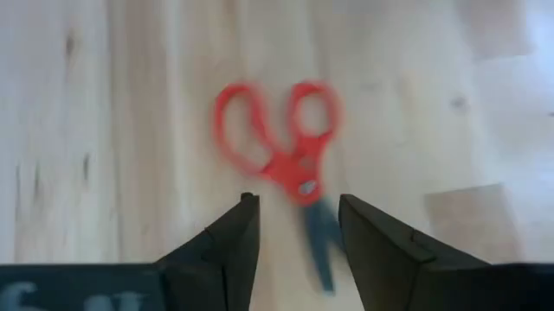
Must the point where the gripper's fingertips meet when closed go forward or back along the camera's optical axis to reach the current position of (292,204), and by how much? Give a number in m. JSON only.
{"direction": "forward", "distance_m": 0.040}

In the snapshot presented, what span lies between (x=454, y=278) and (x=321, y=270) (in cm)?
10.3

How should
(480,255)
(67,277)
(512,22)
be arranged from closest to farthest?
(67,277), (480,255), (512,22)

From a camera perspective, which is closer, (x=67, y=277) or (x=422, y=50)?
(x=67, y=277)

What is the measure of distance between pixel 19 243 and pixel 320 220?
0.16 m

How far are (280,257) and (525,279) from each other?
0.12m

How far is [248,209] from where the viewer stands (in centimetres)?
8.8

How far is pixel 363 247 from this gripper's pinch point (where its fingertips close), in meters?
0.03

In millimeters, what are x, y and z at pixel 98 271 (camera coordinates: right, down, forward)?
(-22, 14, 34)

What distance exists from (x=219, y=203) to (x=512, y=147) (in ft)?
0.55

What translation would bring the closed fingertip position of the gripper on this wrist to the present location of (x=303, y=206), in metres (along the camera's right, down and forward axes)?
(0.003, 0.007, 0.040)

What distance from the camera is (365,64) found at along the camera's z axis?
0.542ft

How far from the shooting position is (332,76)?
0.536ft

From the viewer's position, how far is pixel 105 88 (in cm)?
15.8

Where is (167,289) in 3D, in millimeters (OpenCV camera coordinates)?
(-14, 17, 35)

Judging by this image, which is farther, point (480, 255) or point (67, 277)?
point (480, 255)

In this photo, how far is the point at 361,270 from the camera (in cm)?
8.6

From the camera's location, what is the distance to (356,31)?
16.9 centimetres

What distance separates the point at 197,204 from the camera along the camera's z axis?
149mm

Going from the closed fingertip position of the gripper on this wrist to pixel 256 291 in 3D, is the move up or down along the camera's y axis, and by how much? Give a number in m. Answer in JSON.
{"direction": "down", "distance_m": 0.049}

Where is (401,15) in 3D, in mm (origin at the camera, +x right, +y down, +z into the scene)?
(75, -88, 171)

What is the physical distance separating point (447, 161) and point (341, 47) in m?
0.09

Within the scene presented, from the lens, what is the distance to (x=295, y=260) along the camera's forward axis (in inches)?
5.71

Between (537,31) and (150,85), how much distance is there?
0.775 ft

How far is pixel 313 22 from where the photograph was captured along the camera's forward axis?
0.17 m

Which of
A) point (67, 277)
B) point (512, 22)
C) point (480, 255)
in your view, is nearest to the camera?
point (67, 277)
